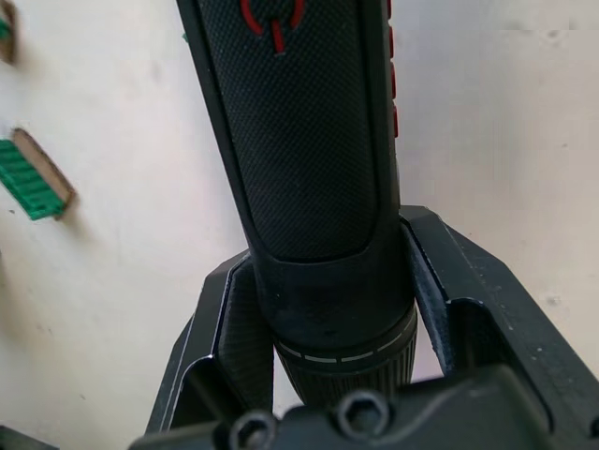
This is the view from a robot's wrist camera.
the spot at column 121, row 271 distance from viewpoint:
0.176 m
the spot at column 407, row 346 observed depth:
0.084 m
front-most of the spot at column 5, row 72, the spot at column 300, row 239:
The spot at column 300, row 239
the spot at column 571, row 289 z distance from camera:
0.121 m
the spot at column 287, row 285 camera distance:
0.073 m
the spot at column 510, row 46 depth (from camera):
0.096 m
